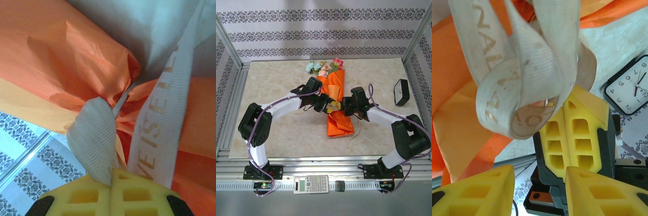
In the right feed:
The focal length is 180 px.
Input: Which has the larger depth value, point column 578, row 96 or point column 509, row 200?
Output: Point column 578, row 96.
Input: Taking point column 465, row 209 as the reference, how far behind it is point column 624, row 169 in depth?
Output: 84 mm.
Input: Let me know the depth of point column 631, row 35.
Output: 326 mm.
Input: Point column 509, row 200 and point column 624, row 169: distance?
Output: 104 mm.
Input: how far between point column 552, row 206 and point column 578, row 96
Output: 93 mm.
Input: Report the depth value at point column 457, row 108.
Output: 94 mm.
